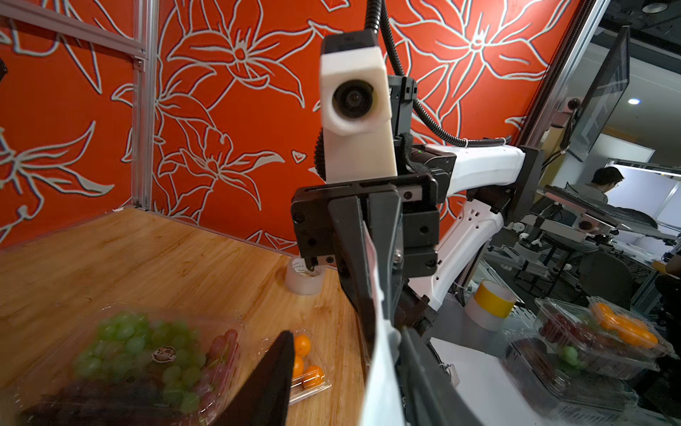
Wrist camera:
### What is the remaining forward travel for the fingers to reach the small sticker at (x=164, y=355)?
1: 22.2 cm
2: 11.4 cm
2

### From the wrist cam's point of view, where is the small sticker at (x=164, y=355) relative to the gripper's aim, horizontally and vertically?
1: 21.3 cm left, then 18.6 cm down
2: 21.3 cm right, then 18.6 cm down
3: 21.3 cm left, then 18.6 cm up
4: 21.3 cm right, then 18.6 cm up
1

